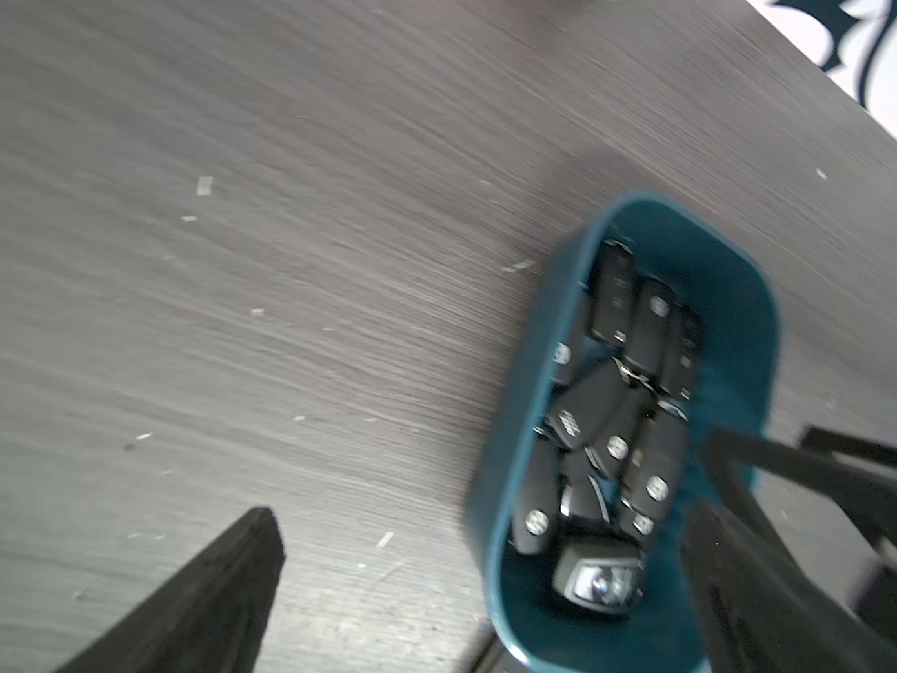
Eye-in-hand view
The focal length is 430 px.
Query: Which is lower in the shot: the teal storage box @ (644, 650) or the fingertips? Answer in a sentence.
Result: The teal storage box @ (644, 650) is lower in the shot.
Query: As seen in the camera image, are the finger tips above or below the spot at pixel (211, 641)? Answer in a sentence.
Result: The finger tips appear above the spot at pixel (211, 641) in the camera image.
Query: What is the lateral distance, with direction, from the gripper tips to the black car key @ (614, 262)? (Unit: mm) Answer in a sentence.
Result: Compared with the fingertips, the black car key @ (614, 262) sits off to the side by 98 mm right.
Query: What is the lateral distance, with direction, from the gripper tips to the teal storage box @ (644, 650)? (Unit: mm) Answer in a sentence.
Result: Compared with the fingertips, the teal storage box @ (644, 650) sits off to the side by 100 mm right.
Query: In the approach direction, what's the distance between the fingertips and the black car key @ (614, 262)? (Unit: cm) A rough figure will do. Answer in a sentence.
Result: Projected onto the approach axis, the distance from the fingertips to the black car key @ (614, 262) comes to 21 cm.
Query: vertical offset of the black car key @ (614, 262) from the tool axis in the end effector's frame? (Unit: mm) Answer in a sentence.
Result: The up/down move of the end effector in its own frame that lines it up with the black car key @ (614, 262) is 32 mm down.
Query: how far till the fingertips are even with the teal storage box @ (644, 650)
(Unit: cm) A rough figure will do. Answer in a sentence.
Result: The along-axis distance from the fingertips to the teal storage box @ (644, 650) works out to 8 cm.
